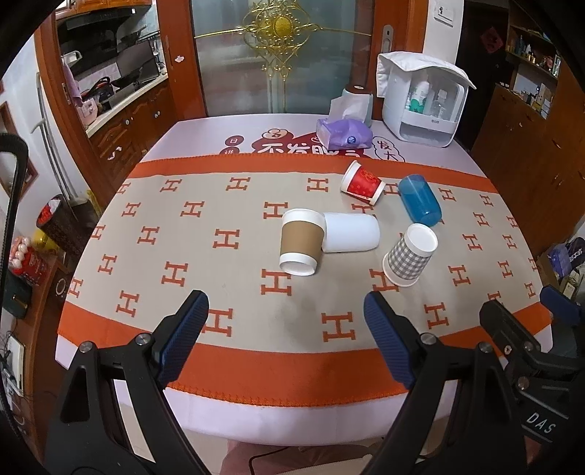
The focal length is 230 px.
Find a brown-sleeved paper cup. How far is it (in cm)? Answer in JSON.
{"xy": [303, 226], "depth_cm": 33.4}
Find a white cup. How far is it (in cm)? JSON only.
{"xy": [350, 231], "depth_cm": 34.3}
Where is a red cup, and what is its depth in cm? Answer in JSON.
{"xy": [360, 183], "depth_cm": 41.7}
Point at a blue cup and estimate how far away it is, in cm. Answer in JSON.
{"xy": [421, 203], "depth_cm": 39.2}
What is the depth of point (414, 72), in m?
0.464
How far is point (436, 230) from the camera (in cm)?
40.8
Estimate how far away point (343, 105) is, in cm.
51.8
